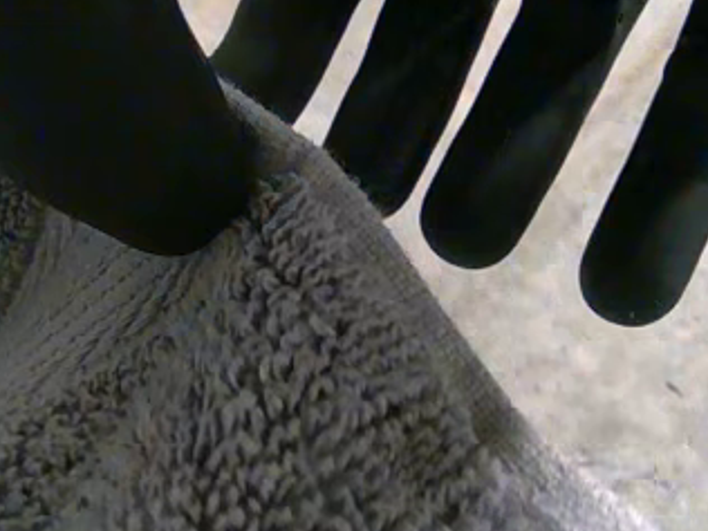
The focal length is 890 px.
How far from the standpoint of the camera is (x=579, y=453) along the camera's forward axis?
0.577 m

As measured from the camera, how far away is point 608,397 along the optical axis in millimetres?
585

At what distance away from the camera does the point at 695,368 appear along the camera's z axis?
1.906 ft

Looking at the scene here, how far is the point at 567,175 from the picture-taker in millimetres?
647

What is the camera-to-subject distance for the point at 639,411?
22.76 inches

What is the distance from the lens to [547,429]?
587mm
